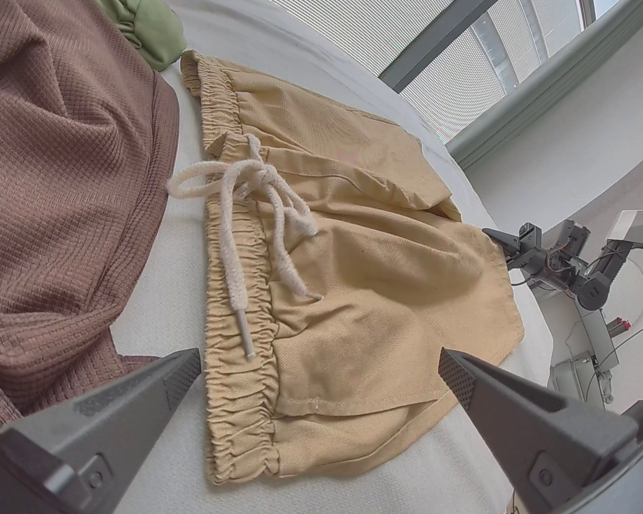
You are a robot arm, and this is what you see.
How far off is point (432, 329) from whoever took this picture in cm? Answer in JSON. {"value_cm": 23.2}
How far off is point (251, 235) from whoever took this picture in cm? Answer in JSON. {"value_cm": 12.7}
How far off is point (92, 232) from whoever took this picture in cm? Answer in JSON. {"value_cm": 8.0}
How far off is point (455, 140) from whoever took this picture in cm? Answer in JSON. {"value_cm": 159.4}
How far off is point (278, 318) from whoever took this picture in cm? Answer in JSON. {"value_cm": 11.8}
